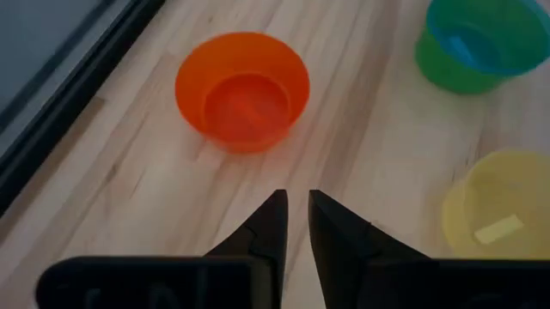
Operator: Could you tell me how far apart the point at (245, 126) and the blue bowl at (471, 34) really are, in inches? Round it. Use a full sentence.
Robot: The distance separating the point at (245, 126) and the blue bowl at (471, 34) is roughly 11 in.
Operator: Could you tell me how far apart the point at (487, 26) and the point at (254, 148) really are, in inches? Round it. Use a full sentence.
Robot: The distance separating the point at (487, 26) and the point at (254, 148) is roughly 12 in.
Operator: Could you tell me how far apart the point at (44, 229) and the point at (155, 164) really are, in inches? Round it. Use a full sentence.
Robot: The distance separating the point at (44, 229) and the point at (155, 164) is roughly 4 in.
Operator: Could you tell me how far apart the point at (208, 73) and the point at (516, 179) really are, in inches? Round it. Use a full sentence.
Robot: The distance separating the point at (208, 73) and the point at (516, 179) is roughly 12 in.
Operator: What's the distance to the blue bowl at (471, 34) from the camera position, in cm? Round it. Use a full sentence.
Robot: From where the picture was taken, the blue bowl at (471, 34) is about 32 cm away.
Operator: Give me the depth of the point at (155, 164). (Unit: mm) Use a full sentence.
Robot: The point at (155, 164) has a depth from the camera of 264 mm.
